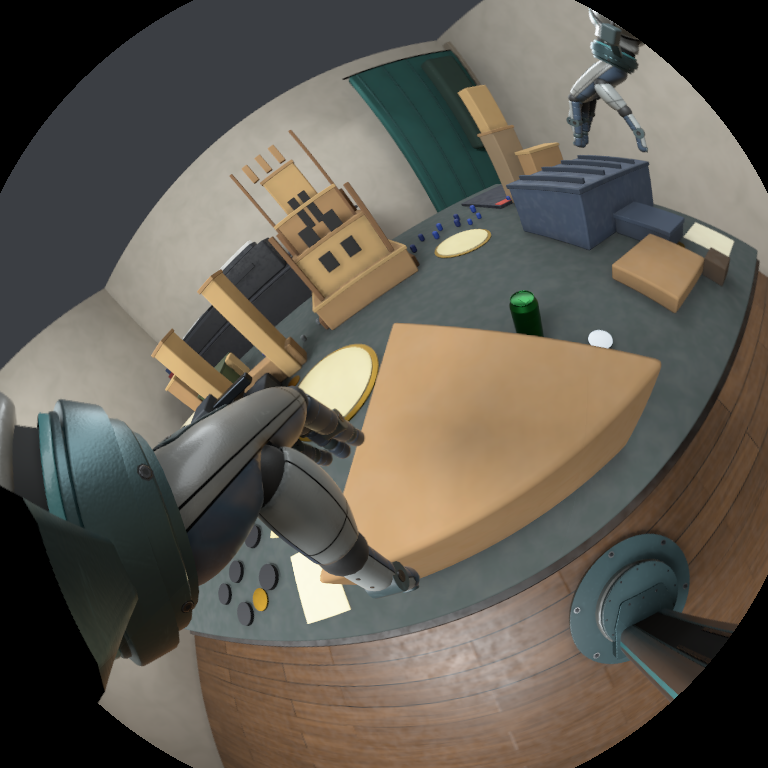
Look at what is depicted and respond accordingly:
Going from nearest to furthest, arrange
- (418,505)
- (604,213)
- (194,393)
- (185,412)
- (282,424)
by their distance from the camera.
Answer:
1. (282,424)
2. (418,505)
3. (604,213)
4. (194,393)
5. (185,412)

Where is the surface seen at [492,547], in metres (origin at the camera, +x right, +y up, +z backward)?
(0.174, -0.263, -0.332)

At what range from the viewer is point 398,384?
0.35m

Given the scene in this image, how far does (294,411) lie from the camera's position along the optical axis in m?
0.10

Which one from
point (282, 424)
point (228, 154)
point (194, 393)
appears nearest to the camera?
point (282, 424)

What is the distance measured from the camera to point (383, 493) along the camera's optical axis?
26.1 centimetres

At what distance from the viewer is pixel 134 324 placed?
2587 millimetres

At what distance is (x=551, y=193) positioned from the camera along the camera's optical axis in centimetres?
55.3

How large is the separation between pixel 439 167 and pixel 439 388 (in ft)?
11.43

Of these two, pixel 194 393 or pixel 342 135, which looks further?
pixel 342 135

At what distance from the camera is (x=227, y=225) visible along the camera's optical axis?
96.22 inches

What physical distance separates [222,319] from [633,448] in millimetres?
3100

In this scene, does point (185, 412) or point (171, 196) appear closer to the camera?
point (171, 196)

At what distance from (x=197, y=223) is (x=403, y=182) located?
9.095ft

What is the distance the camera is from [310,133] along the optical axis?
2.01 m

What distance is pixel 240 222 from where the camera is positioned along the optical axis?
8.146ft

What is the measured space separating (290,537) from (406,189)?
3796 mm

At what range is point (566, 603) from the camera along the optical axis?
1.811 feet

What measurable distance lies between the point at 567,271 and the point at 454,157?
3.11 meters

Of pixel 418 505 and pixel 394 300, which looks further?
pixel 394 300

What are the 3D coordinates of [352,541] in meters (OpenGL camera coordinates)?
(-0.012, -0.058, -0.083)

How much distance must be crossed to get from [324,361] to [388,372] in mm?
644

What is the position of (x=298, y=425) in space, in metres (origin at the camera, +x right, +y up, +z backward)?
(-0.036, -0.017, -0.104)
